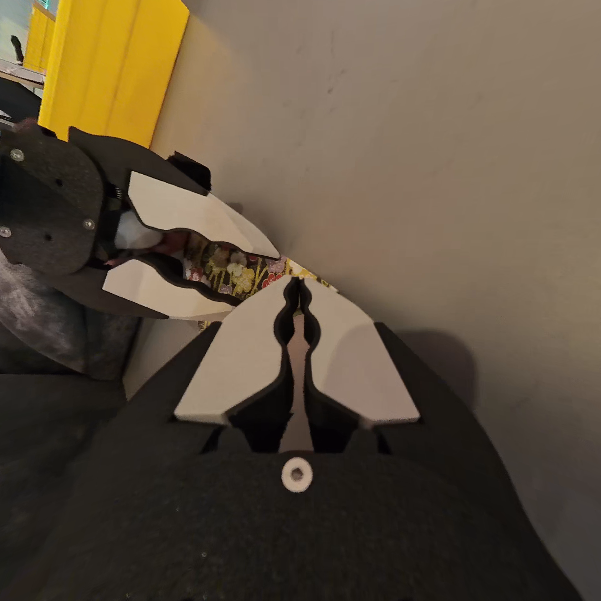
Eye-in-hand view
point (504, 242) vs the yellow panel seen at (107, 65) nearer - point (504, 242)
farther of point (558, 87) and point (245, 282) - point (245, 282)
point (123, 385) distance to camera - 33 centimeters
point (464, 415) to the yellow panel seen at (107, 65) dist - 47 centimeters
point (558, 87)–point (245, 282) distance - 18 centimeters
camera-nearest of point (594, 52) and point (464, 415) - point (464, 415)
